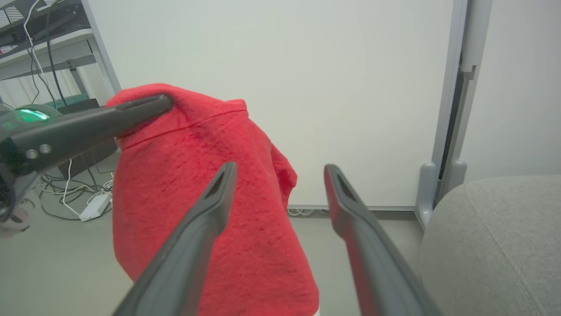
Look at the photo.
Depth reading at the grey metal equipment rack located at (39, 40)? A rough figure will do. approximately 28 in
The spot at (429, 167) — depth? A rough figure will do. approximately 25 in
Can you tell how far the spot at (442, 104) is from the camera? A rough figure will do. approximately 22 in
